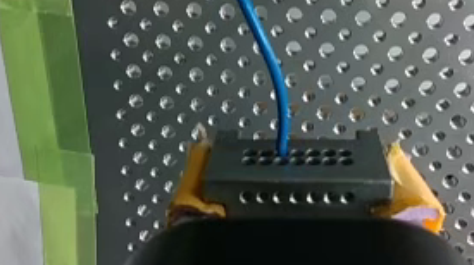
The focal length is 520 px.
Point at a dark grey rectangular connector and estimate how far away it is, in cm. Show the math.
Position in the image: (330, 181)
Edge pixels: (205, 173), (388, 173)
Span in the image = 388 - 205 = 183 px
Physical span: about 4.0 cm
Depth = focal length * physical span / span in the image = 520 * 4.0 / 183 = 11.4 cm
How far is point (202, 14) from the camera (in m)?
0.308
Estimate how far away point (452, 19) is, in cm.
29.3
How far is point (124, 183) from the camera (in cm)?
35.1
